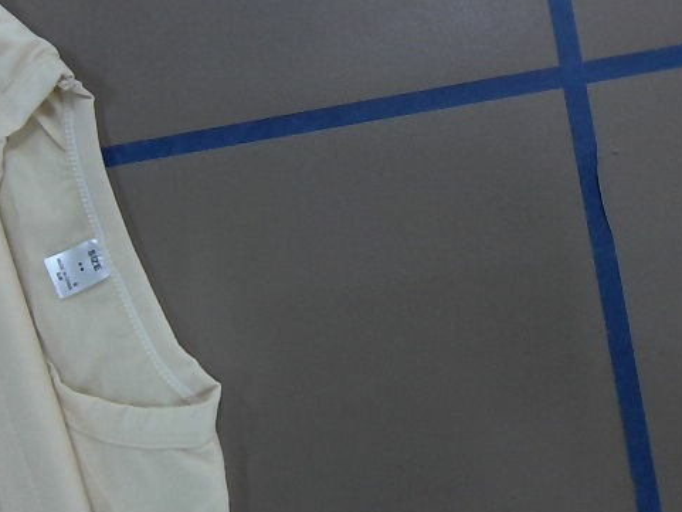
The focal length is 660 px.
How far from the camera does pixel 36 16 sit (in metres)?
0.316

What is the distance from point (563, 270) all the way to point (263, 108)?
0.154 m

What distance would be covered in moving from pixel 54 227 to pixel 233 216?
0.279ft

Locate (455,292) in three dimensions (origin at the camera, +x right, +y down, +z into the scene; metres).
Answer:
(0.051, 0.016, 0.291)

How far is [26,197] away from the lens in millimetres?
308

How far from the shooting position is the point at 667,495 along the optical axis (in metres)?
0.277

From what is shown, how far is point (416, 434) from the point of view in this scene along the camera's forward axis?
0.950 feet

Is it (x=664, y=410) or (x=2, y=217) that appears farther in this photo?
(x=2, y=217)

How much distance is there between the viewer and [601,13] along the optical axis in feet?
0.953

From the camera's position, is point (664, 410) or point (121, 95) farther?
point (121, 95)

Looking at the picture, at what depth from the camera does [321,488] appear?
0.961ft

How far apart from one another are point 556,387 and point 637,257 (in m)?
0.066

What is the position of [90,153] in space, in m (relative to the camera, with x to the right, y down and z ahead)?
(-0.118, -0.048, 0.307)

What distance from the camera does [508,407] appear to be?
0.939ft

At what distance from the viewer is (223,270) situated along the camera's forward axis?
302mm

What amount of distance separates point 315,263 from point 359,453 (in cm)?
8.6

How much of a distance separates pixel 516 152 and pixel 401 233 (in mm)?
62

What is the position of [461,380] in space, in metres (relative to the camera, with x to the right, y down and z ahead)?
(0.053, 0.055, 0.289)

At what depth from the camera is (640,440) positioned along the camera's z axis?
0.280 metres

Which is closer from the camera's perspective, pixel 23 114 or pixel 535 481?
pixel 535 481

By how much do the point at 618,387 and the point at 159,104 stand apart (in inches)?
9.54
